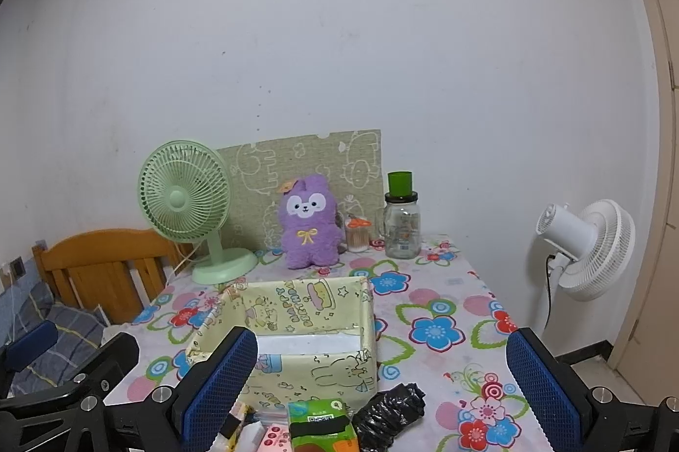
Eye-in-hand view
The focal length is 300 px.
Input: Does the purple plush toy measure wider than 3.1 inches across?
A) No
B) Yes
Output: B)
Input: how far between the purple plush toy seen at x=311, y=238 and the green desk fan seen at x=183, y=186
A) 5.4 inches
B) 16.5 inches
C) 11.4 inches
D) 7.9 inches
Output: C)
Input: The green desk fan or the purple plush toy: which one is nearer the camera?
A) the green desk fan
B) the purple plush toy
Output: A)
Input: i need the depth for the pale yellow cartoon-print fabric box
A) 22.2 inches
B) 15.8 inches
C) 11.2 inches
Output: B)
